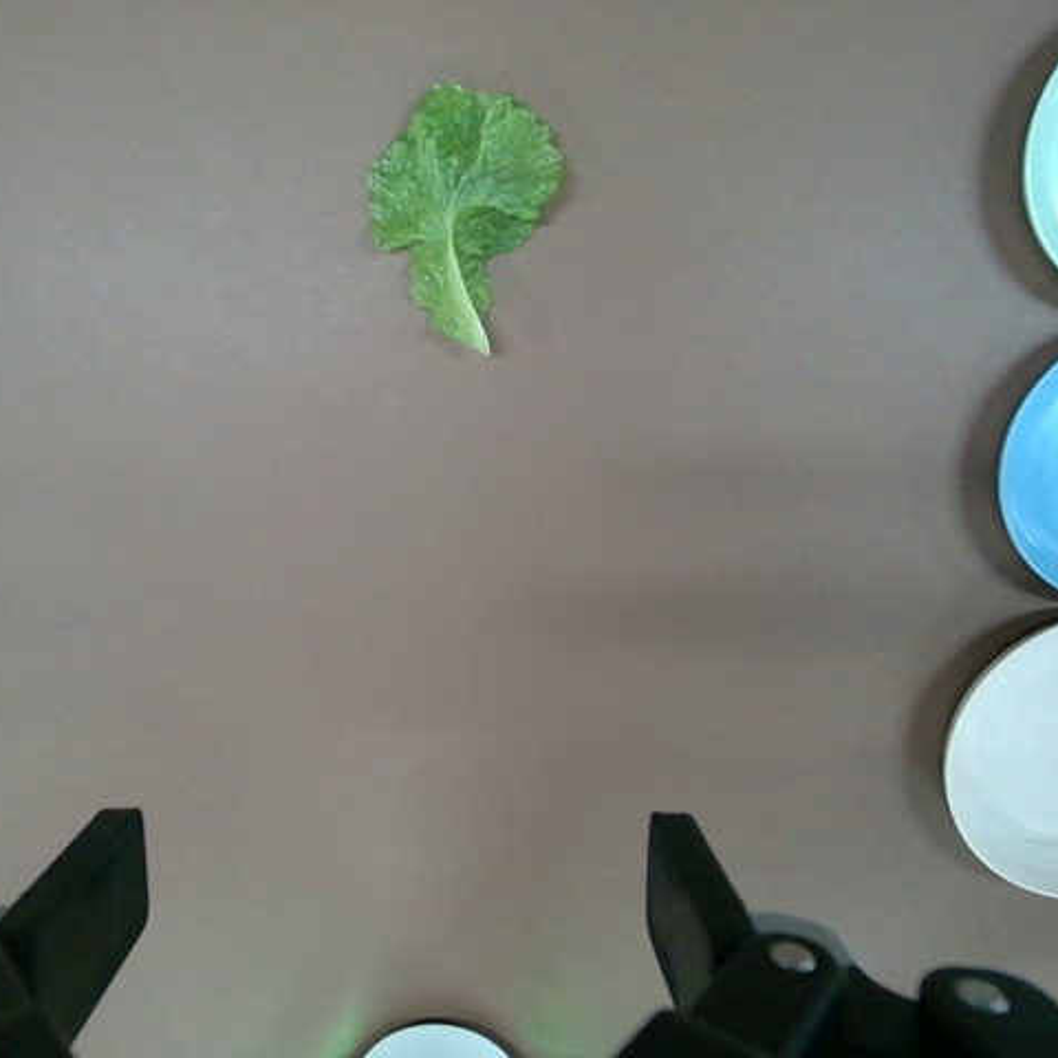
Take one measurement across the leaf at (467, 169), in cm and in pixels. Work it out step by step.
Actual size ≈ 13.9 cm
Opposite edges: (414, 298), (498, 95)
Size in the image = √((498 − 414)² + (298 − 95)²) = 220 px
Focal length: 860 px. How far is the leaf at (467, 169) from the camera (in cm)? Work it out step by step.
Depth = focal length × actual size ÷ size in the image = 860 × 13.9 ÷ 220 = 54.3 cm
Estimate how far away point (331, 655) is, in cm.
64.2
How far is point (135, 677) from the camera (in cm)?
65.1
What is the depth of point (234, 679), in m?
0.649
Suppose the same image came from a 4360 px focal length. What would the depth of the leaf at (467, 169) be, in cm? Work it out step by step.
Depth = focal length × actual size ÷ size in the image = 4360 × 13.9 ÷ 220 = 275.5 cm
